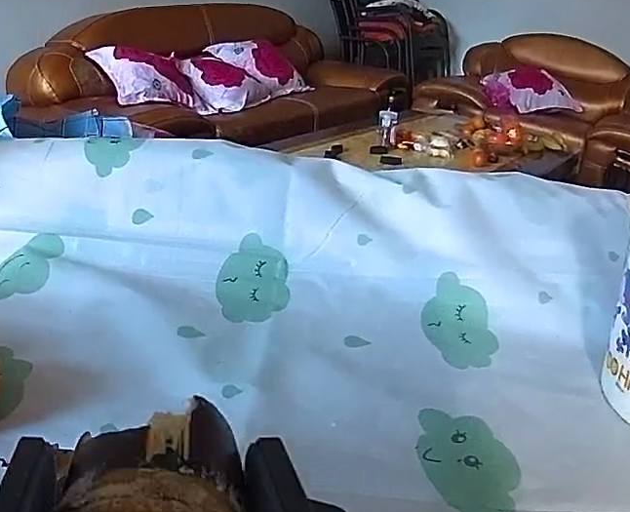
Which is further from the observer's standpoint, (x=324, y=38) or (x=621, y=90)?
(x=324, y=38)

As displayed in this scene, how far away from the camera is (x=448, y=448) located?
238mm

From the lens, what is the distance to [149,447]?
100mm

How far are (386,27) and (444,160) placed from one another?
234.4cm

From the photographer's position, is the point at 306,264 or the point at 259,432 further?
the point at 306,264

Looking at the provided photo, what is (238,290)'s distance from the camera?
34.3cm

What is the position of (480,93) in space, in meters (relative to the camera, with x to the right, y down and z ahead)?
(0.975, -0.909, 3.242)

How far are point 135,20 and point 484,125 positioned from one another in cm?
176.3

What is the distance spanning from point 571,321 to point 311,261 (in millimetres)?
162

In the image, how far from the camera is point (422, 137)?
6.603 feet

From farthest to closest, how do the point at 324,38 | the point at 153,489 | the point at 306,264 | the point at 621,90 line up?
the point at 324,38 > the point at 621,90 > the point at 306,264 > the point at 153,489

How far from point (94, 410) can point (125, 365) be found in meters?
0.035

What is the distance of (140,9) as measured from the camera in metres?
2.796

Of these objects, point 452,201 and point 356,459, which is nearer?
point 356,459

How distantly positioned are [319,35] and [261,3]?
641mm

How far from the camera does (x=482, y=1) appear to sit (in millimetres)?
3905

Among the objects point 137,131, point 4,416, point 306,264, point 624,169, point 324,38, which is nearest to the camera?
point 4,416

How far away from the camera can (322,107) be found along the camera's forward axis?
2.903 metres

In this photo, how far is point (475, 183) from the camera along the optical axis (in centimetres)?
38.1

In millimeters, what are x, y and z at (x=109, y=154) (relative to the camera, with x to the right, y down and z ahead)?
(-139, -72, 392)

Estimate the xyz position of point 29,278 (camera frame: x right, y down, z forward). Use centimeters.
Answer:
(-17.2, 1.3, 33.5)

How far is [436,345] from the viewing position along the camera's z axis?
0.314 meters

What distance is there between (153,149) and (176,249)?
7.9cm
